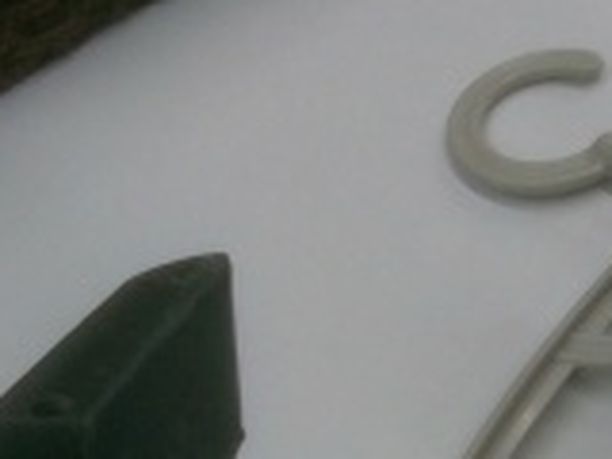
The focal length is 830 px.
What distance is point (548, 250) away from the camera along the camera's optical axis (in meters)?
0.23

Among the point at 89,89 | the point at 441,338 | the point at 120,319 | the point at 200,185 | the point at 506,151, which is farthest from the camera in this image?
the point at 89,89

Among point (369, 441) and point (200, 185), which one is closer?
point (369, 441)

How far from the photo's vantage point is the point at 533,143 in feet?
0.83

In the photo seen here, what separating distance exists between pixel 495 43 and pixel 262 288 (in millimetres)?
121

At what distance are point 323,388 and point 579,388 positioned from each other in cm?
6.7

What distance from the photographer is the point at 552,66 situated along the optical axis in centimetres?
26.7

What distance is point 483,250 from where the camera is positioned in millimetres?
234

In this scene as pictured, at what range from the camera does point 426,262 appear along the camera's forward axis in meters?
0.24

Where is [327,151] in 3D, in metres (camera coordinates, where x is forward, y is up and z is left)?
(0.280, 0.026, -0.008)

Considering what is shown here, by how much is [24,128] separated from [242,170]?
10.0 cm

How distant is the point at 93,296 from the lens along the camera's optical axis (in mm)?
270

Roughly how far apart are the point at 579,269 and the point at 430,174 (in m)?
0.06

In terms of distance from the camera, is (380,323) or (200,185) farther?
(200,185)

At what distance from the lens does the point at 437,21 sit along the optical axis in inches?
12.02

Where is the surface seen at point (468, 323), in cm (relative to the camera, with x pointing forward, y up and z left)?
(22.0, -2.5, -4.4)

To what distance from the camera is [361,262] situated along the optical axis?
0.805 ft

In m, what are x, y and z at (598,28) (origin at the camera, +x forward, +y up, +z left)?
(0.278, 0.070, -0.102)

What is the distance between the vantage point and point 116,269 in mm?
274

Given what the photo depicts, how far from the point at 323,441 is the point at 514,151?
0.353ft

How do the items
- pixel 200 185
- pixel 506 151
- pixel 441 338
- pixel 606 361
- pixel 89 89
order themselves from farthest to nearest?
pixel 89 89 → pixel 200 185 → pixel 506 151 → pixel 441 338 → pixel 606 361

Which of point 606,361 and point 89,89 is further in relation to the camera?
point 89,89

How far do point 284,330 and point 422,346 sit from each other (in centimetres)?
4.1
